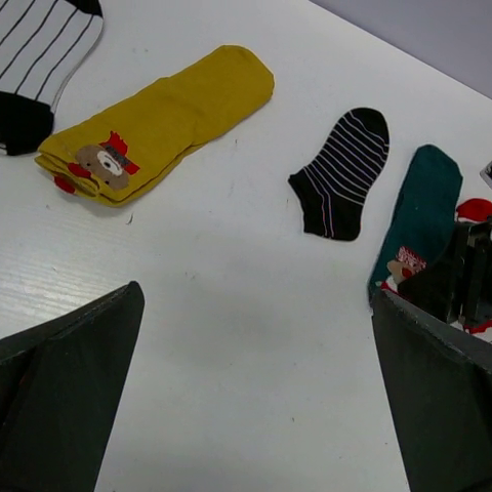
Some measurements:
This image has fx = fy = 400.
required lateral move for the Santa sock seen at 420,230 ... Right.
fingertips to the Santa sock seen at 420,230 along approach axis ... 25.4 cm.
